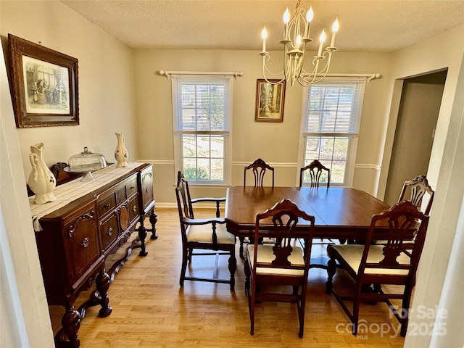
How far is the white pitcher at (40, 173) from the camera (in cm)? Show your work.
Endpoints: (30, 146), (49, 202)
Actual size ≈ 35.7 cm
Size in pixels = √((49 − 30)² + (202 − 146)²) = 59 px
Focal length ≈ 240 px
Depth = focal length × actual size ÷ size in pixels = 240 × 35.7 ÷ 59 = 145.2 cm
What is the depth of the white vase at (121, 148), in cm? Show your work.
Endpoints: (121, 133), (121, 167)
Actual size ≈ 36.5 cm
Size in pixels = 167 − 133 = 34 px
Depth = focal length × actual size ÷ size in pixels = 240 × 36.5 ÷ 34 = 257.6 cm
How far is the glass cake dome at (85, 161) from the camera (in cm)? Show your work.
Endpoints: (64, 170), (106, 161)
Actual size ≈ 36.7 cm
Size in pixels = √((106 − 64)² + (170 − 161)²) = 43 px
Depth = focal length × actual size ÷ size in pixels = 240 × 36.7 ÷ 43 = 204.8 cm
